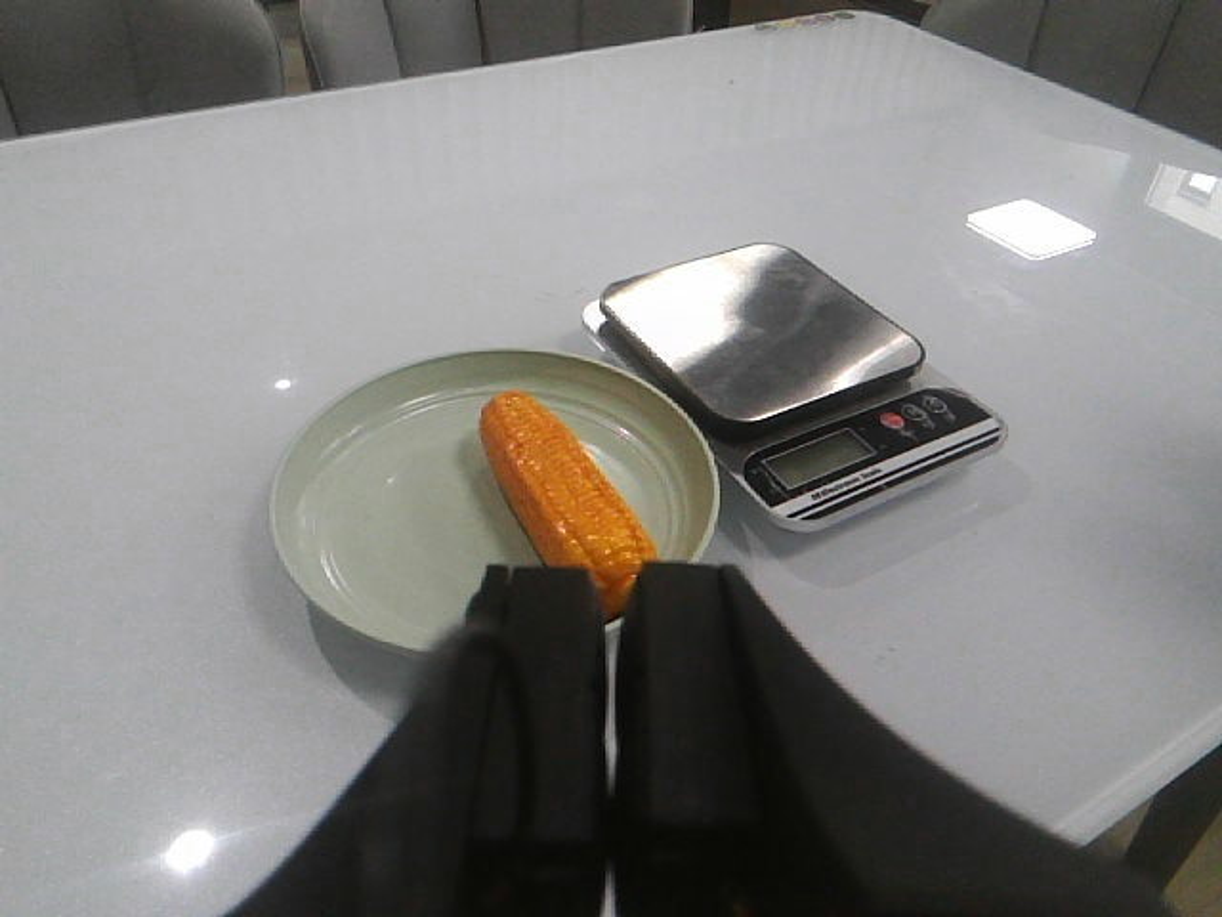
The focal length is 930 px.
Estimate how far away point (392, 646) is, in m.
0.358
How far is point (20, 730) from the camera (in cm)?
34.9
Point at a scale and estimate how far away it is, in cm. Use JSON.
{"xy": [816, 402], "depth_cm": 46.1}
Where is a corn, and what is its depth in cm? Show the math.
Location: (579, 524)
Endpoints: (526, 529), (600, 472)
Span in pixels = √((600 - 526)² + (529 - 472)²) = 93 px
Physical span ≈ 4.0 cm
Depth = focal length × physical span / span in pixels = 930 × 4.0 / 93 = 40.0 cm
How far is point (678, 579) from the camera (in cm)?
10.8
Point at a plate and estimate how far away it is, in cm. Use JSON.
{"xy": [392, 516], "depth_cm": 42.7}
